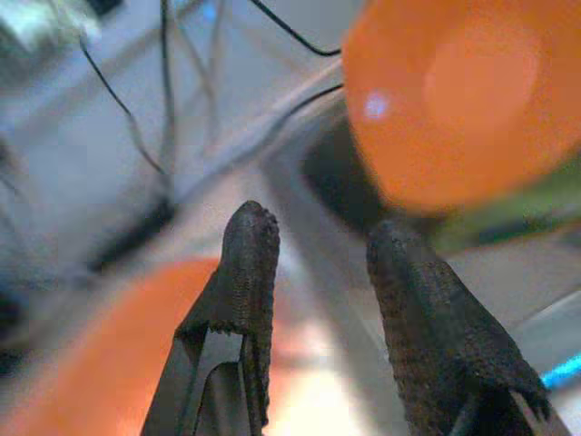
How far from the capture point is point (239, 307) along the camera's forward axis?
0.065m

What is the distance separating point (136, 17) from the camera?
0.424 meters

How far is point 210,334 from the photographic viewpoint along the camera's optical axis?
61 millimetres

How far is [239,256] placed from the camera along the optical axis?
0.253ft

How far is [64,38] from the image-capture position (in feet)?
1.325

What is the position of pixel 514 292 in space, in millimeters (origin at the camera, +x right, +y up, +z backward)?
(75, -23, -123)

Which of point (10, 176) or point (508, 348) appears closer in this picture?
point (508, 348)

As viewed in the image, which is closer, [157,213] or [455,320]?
[455,320]

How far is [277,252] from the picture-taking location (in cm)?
9.2

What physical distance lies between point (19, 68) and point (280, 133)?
31.0 centimetres

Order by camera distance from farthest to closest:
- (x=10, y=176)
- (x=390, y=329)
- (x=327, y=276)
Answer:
(x=10, y=176) → (x=327, y=276) → (x=390, y=329)

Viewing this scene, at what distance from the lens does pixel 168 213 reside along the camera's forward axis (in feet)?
1.619

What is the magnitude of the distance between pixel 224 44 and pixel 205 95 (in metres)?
0.069

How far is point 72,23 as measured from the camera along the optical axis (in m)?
0.401

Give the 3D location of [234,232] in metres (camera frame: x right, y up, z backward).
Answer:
(-0.014, -0.002, -0.088)

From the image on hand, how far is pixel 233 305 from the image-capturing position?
0.065 m

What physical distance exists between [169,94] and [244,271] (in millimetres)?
460

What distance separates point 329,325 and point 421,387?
10.9 centimetres

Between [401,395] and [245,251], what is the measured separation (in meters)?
0.045

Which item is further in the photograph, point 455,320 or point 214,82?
point 214,82

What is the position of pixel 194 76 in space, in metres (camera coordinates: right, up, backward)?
(-0.130, 0.193, -0.469)

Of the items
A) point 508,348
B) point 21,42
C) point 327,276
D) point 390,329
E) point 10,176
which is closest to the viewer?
point 508,348

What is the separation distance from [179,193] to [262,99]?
7.06 inches
